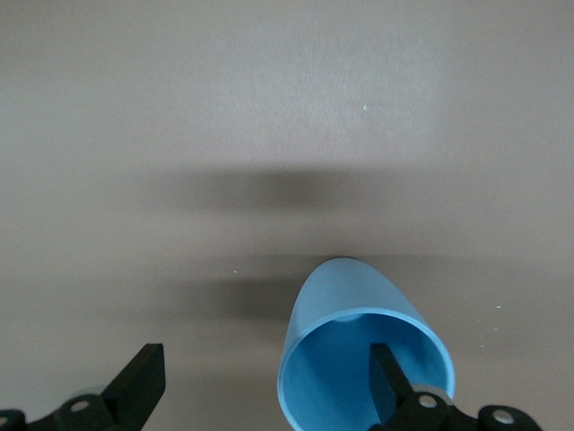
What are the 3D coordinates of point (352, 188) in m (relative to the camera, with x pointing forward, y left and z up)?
(0.246, -0.044, 0.022)

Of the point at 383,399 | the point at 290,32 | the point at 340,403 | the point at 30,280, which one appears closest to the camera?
the point at 383,399

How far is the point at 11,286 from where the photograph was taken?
271 millimetres

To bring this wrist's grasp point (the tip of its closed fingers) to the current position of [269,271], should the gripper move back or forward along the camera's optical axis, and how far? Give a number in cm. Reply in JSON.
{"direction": "forward", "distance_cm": 9.8}

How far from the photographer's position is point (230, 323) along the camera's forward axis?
27.3 centimetres

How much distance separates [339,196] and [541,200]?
0.468ft

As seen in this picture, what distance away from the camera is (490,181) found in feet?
0.793

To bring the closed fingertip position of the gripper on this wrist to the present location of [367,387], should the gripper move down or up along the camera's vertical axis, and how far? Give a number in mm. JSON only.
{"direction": "down", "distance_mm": 39}

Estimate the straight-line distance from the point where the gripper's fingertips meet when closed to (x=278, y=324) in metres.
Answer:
0.109

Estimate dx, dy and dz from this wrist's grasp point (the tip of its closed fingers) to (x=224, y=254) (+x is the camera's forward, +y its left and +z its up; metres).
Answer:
(0.095, 0.038, 0.036)

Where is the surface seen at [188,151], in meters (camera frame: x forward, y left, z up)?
(0.243, 0.071, 0.048)

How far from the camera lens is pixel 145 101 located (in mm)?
237

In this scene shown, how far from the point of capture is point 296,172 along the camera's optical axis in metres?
0.245

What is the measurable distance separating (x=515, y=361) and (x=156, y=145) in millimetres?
318

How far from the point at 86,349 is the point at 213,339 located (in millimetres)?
106

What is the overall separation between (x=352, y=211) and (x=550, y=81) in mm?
153

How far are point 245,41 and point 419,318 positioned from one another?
0.644 ft

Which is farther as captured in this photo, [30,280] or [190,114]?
[30,280]

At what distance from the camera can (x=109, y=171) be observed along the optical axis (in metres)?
0.249

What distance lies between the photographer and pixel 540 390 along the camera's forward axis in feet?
0.907

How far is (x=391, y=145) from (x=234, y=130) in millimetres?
108

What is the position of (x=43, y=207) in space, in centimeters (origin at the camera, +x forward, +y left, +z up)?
(25.6, 18.3, 0.9)

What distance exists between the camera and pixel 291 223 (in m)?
0.253

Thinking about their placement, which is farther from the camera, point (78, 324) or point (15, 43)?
point (78, 324)

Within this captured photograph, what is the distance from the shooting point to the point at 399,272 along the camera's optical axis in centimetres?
25.9

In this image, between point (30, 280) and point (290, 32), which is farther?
point (30, 280)

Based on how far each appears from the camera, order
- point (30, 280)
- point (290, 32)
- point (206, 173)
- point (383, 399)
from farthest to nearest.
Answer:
point (30, 280) > point (206, 173) > point (290, 32) > point (383, 399)
